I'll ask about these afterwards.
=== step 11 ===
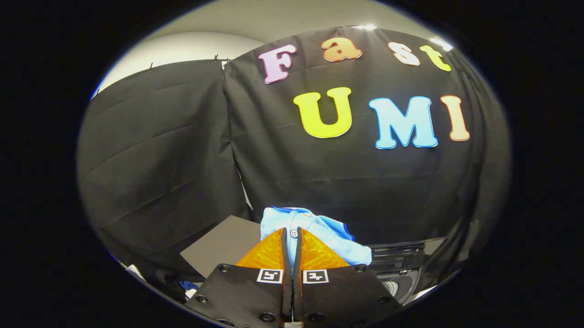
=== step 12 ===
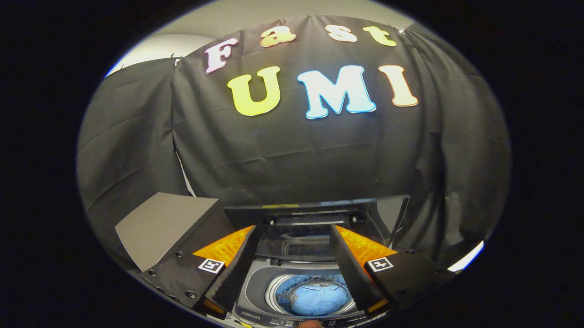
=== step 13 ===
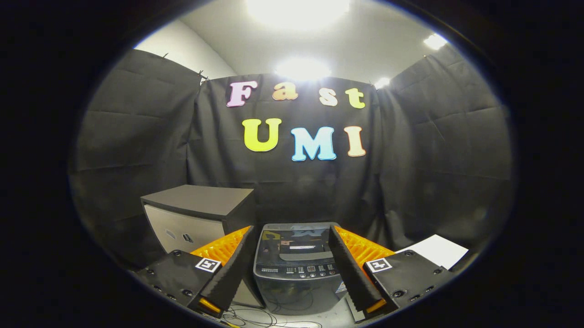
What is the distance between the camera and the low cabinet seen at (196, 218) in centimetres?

30 cm

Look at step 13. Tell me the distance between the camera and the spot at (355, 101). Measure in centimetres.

121 cm

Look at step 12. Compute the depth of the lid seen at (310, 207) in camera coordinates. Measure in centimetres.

26 cm

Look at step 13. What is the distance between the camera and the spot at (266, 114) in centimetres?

120 cm

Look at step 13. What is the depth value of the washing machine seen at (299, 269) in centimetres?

39 cm

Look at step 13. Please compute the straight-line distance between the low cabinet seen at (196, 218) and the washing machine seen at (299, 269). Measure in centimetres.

36 cm

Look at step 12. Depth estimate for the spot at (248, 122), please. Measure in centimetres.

78 cm

